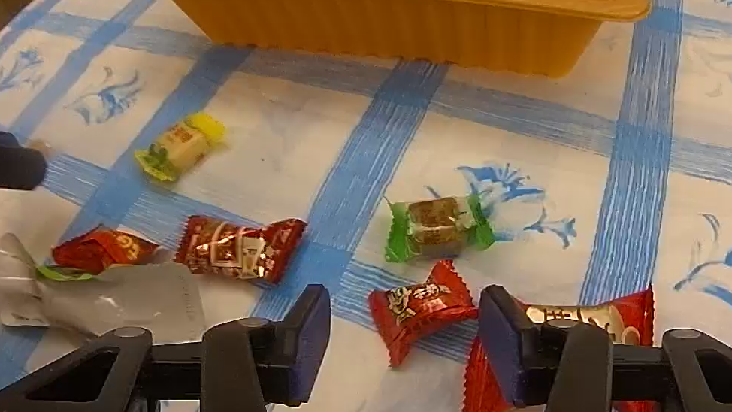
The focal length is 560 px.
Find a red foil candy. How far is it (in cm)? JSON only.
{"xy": [238, 247], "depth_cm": 22.0}
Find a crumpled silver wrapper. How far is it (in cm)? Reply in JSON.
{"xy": [103, 302], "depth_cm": 20.2}
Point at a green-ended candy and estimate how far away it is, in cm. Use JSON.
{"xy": [439, 227], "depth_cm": 21.9}
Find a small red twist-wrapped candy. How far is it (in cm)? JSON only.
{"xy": [420, 310], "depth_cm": 19.1}
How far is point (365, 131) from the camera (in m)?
0.27
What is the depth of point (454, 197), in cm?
24.4
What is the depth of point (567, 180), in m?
0.24
